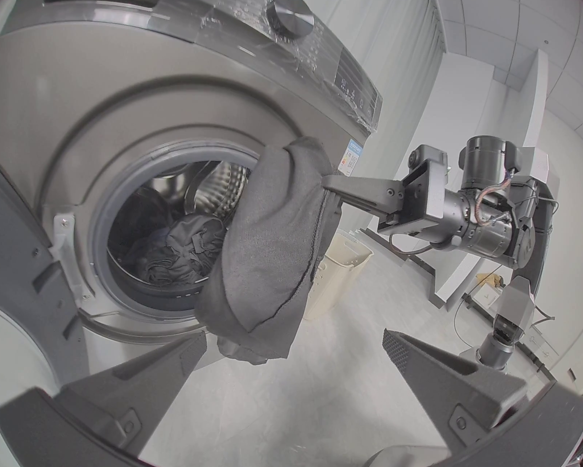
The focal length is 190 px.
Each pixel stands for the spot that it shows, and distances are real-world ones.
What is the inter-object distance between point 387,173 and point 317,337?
2.008m

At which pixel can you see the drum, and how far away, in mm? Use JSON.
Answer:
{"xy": [219, 179], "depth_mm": 531}

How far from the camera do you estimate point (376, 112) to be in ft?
1.133

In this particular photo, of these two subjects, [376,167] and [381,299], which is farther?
[376,167]

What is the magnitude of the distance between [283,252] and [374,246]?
7.967 ft

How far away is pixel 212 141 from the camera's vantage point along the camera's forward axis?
196 mm

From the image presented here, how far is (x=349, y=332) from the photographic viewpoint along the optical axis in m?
0.863

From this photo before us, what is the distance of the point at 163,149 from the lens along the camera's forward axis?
0.164m

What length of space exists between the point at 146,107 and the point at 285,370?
0.770 meters

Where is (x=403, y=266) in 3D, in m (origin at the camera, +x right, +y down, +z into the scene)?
(1.375, 0.403, 2.084)

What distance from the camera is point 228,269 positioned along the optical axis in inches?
5.59

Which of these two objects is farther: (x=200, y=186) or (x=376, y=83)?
(x=376, y=83)

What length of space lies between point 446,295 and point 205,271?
6.311 feet

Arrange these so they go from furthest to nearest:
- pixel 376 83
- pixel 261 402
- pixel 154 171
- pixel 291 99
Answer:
pixel 376 83, pixel 261 402, pixel 291 99, pixel 154 171

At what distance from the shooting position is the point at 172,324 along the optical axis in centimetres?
29.8

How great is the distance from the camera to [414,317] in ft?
3.896

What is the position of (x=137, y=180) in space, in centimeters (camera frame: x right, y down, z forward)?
(-16.1, -5.6, 15.9)

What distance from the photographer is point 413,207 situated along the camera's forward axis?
0.136 m
